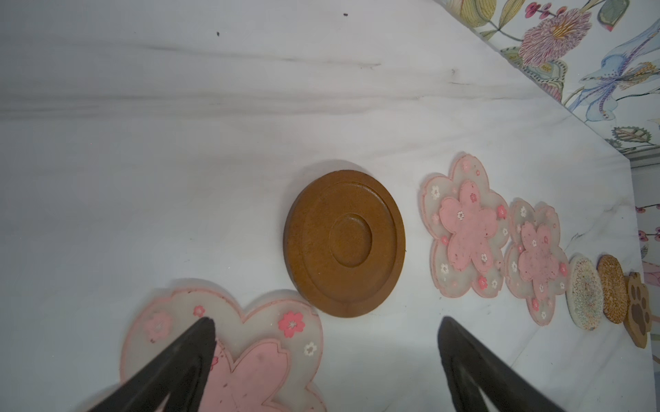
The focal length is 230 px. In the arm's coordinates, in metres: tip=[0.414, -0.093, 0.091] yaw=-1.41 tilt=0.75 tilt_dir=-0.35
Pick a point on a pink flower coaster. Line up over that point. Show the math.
Pink flower coaster: at (464, 210)
Where the gripper would land: (277, 295)
Offset right in the picture ~ 0.210 m
Offset up in the picture ~ 0.066 m
Picture right, in the arm's axes = (cos(yaw), sin(yaw)) = (cos(-1.41), sin(-1.41)) = (0.160, -0.987)
Picture up, in the arm's axes = (-sin(yaw), cos(yaw)) = (0.987, 0.160)
Move = offset right * picture right + offset up * picture up = 0.210 * (0.160, -0.987) + 0.066 * (0.987, 0.160) = (0.099, -0.197) m
Goal = tip + move = (0.414, -0.093) + (0.099, -0.197) = (0.513, -0.290) m
Distance to move = sqrt(0.099**2 + (-0.197)**2) = 0.220 m
Already lined up (within 0.02 m)? 0.220 >= 0.02, so no
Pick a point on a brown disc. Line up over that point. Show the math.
Brown disc: at (344, 236)
Where the gripper would land: (277, 295)
Offset right in the picture ~ 0.052 m
Offset up in the picture ~ 0.039 m
Picture right, in the arm's axes = (cos(yaw), sin(yaw)) = (cos(-1.41), sin(-1.41)) = (0.160, -0.987)
Picture up, in the arm's axes = (-sin(yaw), cos(yaw)) = (0.987, 0.160)
Move = offset right * picture right + offset up * picture up = 0.052 * (0.160, -0.987) + 0.039 * (0.987, 0.160) = (0.047, -0.045) m
Goal = tip + move = (0.414, -0.093) + (0.047, -0.045) = (0.461, -0.138) m
Distance to move = sqrt(0.047**2 + (-0.045)**2) = 0.065 m
Already lined up (within 0.02 m)? 0.065 >= 0.02, so no
